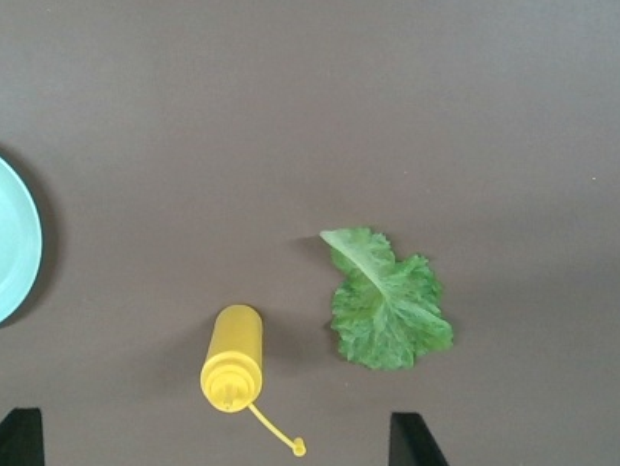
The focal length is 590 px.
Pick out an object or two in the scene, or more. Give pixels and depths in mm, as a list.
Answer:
- green lettuce leaf (383,299): 578 mm
- yellow squeeze bottle (231,357): 458 mm

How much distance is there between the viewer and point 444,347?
1.967ft

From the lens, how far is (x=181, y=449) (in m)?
0.612

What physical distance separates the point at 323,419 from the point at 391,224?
21.2cm

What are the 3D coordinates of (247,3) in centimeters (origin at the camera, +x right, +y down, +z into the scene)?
(-5.9, -21.3, 53.9)

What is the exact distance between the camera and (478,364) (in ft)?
2.034

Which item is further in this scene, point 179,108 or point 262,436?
point 262,436

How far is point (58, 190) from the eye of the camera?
55.6cm

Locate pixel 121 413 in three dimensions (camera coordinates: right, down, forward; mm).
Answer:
(-194, 185, 600)

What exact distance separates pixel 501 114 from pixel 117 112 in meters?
0.366

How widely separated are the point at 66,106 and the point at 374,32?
11.77 inches

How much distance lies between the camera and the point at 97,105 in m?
0.544

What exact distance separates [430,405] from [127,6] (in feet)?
1.618

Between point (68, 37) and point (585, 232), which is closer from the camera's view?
point (68, 37)

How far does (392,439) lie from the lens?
0.151m

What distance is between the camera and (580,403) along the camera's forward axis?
63.6 cm

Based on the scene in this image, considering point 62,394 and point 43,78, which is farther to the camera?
point 62,394

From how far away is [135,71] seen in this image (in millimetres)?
542
